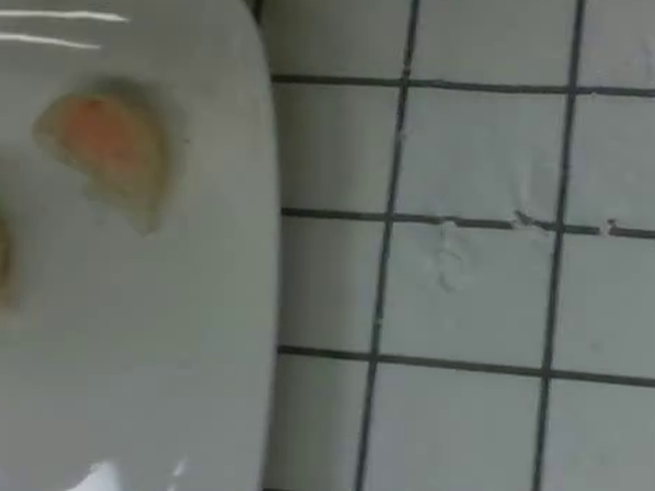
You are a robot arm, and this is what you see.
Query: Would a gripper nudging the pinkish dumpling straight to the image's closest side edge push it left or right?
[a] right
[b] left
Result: [b]
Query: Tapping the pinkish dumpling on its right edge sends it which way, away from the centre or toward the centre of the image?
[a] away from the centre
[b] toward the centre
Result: [a]
